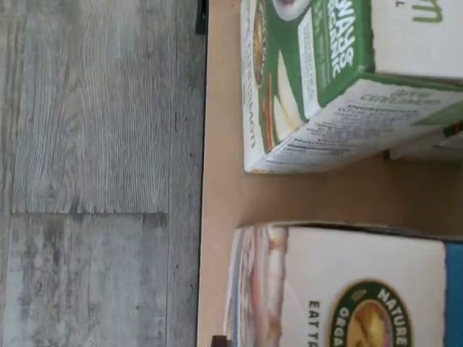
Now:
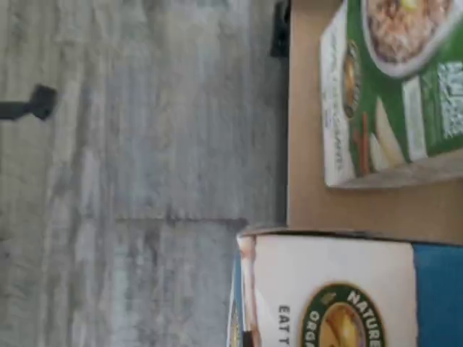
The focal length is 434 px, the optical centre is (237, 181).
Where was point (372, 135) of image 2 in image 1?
[275, 98]
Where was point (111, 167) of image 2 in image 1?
[8, 152]
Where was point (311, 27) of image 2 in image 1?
out of view
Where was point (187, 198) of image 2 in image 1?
[97, 189]
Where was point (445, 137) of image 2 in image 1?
[334, 75]
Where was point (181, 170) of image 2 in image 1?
[91, 157]
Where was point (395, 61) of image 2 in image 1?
[292, 1]
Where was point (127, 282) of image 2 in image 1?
[23, 285]
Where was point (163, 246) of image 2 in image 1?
[67, 243]
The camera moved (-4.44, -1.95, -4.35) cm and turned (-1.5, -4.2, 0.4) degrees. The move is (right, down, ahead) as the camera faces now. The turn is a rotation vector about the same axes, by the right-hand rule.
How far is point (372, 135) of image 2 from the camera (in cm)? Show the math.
Match in image 1: (275, 98)
Lens distortion: small
Without the rotation = (275, 98) rotated by (1.5, 4.2, -0.4) degrees = (307, 85)
Shift in x = 307 - 372 = -65 px
Pixels from centre = 307 - 237 = 70 px
Depth = (focal length × move right - pixels from centre × move ahead) / shift = (434 × (-4.44) - 70 × (-4.35)) / (-65) = (-1926.96 - (-304.5)) / (-65) = -1622.46 / (-65) = 25.0 cm
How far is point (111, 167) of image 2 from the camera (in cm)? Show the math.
Match in image 1: (8, 152)
Lens distortion: small
Without the rotation = (8, 152) rotated by (1.5, 4.2, -0.4) degrees = (47, 143)
Shift in x = 47 - 111 = -64 px
Pixels from centre = 47 - 237 = -190 px
Depth = (focal length × move right - pixels from centre × move ahead) / shift = (434 × (-4.44) - (-190) × (-4.35)) / (-64) = (-1926.96 - 826.5) / (-64) = -2753.46 / (-64) = 43.0 cm
